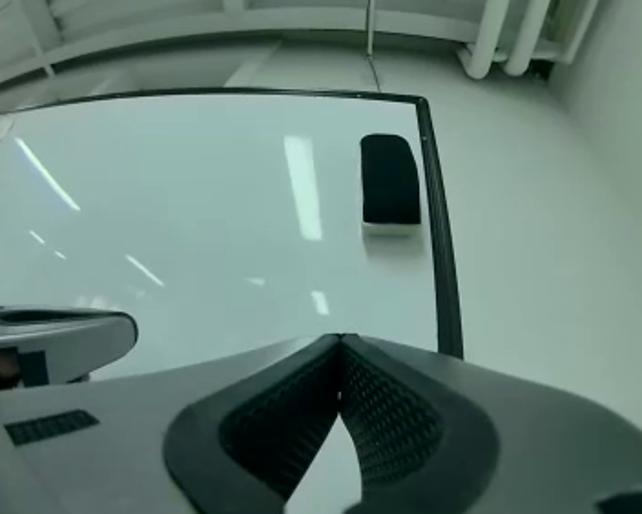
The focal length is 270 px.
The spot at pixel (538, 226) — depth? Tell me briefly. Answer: Around 612 mm.
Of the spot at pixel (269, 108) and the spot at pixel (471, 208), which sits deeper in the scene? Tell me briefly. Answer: The farther one is the spot at pixel (471, 208).
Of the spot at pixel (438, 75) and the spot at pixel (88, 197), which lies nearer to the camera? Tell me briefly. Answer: The spot at pixel (88, 197) is closer.
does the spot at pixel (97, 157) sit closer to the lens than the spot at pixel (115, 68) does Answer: yes
